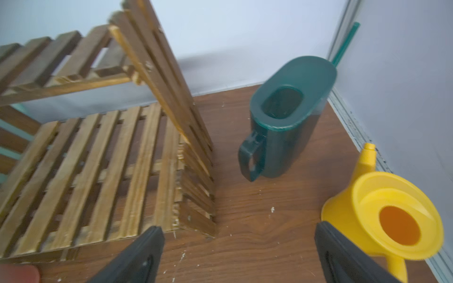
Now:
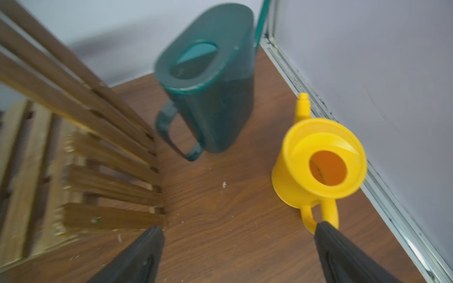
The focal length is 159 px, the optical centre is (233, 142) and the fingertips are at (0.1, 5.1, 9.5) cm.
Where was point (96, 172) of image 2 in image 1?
[190, 178]
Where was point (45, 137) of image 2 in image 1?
[154, 140]
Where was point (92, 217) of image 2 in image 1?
[188, 215]
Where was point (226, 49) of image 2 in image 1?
[312, 99]
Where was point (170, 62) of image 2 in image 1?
[261, 99]
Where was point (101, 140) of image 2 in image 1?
[191, 150]
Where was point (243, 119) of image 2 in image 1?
[299, 152]
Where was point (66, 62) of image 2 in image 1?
[181, 86]
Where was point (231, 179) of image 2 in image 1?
[280, 206]
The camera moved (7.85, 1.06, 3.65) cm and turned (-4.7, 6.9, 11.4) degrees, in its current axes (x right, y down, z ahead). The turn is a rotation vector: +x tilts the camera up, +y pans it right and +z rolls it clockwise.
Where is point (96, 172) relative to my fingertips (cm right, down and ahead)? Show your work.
Same point in image 1: (190, 178)
Lens distortion: small
With the camera's turn undone = (190, 178) rotated by (4.7, -6.9, -11.4) degrees = (177, 175)
Shift in x = 177 − 96 = 81 px
Pixels from centre = 177 − 233 = -56 px
Depth = (focal length × move right − pixels from centre × move ahead) / shift = (159 × 7.85 − (-56) × 3.65) / 81 = (1248.15 − (-204.4)) / 81 = 1452.55 / 81 = 17.9 cm
Right of the camera ≈ -15.6 cm
Down from the camera ≈ 3.2 cm
From the fingertips = (right, down, depth) − fingertips = (-15.6, 3.2, 17.9) − (0.1, 5.1, 9.5) = (-15.7, -1.9, 8.4) cm
Between the fingers? no
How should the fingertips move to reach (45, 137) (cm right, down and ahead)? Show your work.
Same point in image 1: (154, 140)
Lens distortion: small
With the camera's turn undone = (154, 140) rotated by (4.7, -6.9, -11.4) degrees = (129, 145)
Shift in x = 129 − 45 = 84 px
Pixels from centre = 129 − 233 = -104 px
Depth = (focal length × move right − pixels from centre × move ahead) / shift = (159 × 7.85 − (-104) × 3.65) / 84 = (1248.15 − (-379.6)) / 84 = 1627.75 / 84 = 19.4 cm
Right of the camera ≈ -23.1 cm
Down from the camera ≈ -0.6 cm
From the fingertips = (right, down, depth) − fingertips = (-23.1, -0.6, 19.4) − (0.1, 5.1, 9.5) = (-23.2, -5.7, 9.9) cm
Between the fingers? no
